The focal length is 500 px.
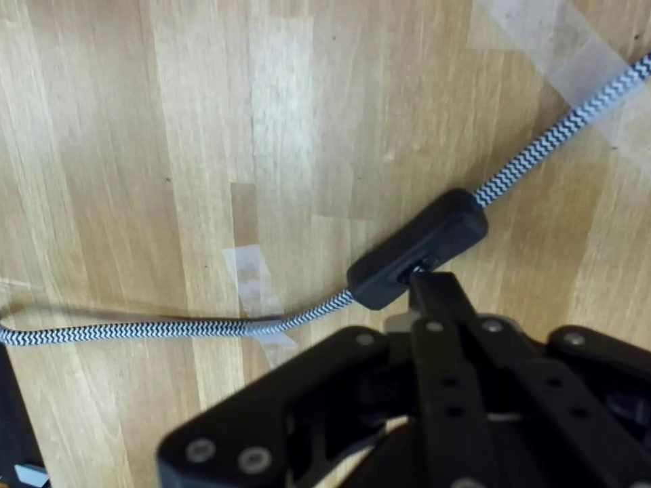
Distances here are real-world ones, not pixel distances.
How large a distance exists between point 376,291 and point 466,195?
50 millimetres

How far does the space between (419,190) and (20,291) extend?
0.675 ft

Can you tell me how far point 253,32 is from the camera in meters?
0.176

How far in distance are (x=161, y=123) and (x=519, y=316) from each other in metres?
0.163

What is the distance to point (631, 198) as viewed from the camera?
0.169m

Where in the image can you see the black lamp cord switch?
[411, 247]

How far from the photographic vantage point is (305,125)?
0.185 metres

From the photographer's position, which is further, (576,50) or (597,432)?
(576,50)

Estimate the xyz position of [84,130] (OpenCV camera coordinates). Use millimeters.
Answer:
(-98, -46, 208)

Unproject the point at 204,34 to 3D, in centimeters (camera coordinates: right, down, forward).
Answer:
(-4.3, -7.5, 18.0)

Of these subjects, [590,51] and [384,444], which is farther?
[590,51]

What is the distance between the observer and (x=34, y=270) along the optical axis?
9.78 inches

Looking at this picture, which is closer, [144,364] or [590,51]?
[590,51]

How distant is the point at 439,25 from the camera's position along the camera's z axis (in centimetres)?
16.0

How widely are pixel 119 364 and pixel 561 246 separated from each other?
8.63 inches

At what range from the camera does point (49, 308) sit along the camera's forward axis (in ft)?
0.843

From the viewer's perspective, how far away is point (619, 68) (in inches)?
5.93

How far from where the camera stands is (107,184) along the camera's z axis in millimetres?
216
